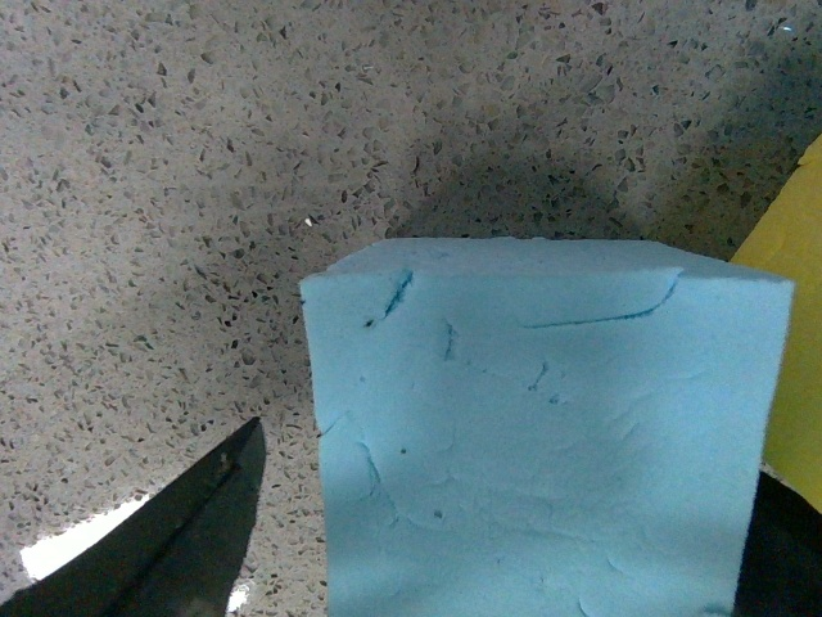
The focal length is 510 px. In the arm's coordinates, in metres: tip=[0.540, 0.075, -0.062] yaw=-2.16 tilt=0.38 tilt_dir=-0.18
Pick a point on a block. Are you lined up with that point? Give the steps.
Block: at (546, 438)
Where the gripper would land: (451, 429)
Gap right in the picture ≈ 0.015 m
Gap up in the picture ≈ 0.012 m
Picture right, in the arm's axes = (cos(yaw), sin(yaw)) = (cos(-2.16), sin(-2.16)) = (-0.556, -0.831)
Picture up, in the arm's axes = (-sin(yaw), cos(yaw)) = (0.831, -0.556)
Move = gap right · picture right + gap up · picture up = 0.015 · (-0.556, -0.831) + 0.012 · (0.831, -0.556) = (0.002, -0.019) m
New position = tip + move = (0.540, 0.075) + (0.002, -0.019) = (0.542, 0.056) m
Length of the move = √(0.002² + (-0.019)²) = 0.019 m
Lined up (within 0.02 m)? 0.019 < 0.02, so yes
